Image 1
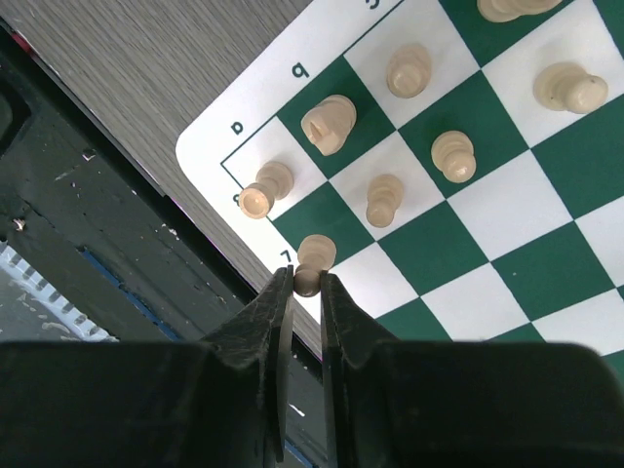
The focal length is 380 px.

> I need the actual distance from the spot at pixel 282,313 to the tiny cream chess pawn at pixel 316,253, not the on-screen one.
About 6 cm, straight-line.
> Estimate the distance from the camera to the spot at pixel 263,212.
The camera is 15 cm from the spot at pixel 263,212.
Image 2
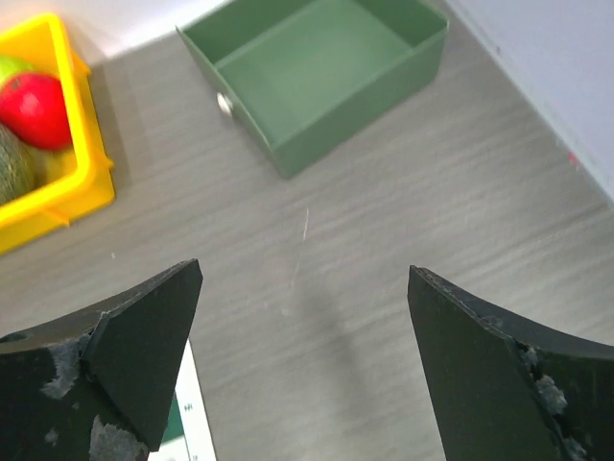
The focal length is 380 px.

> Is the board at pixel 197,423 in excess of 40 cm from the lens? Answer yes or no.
No.
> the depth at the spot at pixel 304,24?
43 cm or so.
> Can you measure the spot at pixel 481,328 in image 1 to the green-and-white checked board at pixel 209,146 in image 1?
Around 16 cm, point to point.
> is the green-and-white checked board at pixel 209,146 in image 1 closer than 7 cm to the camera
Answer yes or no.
No.
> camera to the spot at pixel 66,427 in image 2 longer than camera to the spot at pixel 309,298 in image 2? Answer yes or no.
No.
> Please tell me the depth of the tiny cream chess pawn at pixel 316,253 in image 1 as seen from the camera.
About 16 cm.
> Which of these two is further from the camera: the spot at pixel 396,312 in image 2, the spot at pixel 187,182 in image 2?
I'd go with the spot at pixel 187,182 in image 2.
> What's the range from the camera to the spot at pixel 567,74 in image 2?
About 33 cm from the camera.
